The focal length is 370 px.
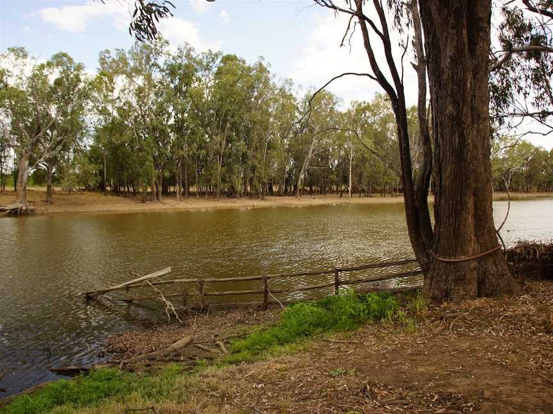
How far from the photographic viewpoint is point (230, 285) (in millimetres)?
12125

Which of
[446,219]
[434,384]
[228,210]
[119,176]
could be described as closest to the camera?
[434,384]

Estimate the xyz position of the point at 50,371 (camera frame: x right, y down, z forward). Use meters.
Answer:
(-4.27, 3.11, 6.93)

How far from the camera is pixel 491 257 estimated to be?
254 inches

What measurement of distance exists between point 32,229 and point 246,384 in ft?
90.9

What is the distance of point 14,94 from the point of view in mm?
35312

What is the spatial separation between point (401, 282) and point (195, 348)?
5130 mm

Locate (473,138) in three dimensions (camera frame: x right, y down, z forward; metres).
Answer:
(3.35, -1.16, 6.23)

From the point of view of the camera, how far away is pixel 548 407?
3.31 m

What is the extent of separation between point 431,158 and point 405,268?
7.14 metres

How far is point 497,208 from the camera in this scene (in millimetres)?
39406

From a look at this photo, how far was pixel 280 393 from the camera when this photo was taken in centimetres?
431

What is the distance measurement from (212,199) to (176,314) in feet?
148

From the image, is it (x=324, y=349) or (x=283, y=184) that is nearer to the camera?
(x=324, y=349)

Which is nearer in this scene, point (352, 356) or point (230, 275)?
point (352, 356)

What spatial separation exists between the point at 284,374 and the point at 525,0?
10268 millimetres

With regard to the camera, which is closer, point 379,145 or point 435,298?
point 435,298

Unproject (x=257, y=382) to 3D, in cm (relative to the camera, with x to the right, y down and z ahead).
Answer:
(-24, 226, 472)

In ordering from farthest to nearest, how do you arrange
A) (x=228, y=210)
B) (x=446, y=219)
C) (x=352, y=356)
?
(x=228, y=210) > (x=446, y=219) > (x=352, y=356)

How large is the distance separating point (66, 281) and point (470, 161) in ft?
43.9

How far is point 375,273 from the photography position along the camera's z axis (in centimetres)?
1304

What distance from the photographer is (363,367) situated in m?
4.71

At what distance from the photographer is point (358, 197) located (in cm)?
6925
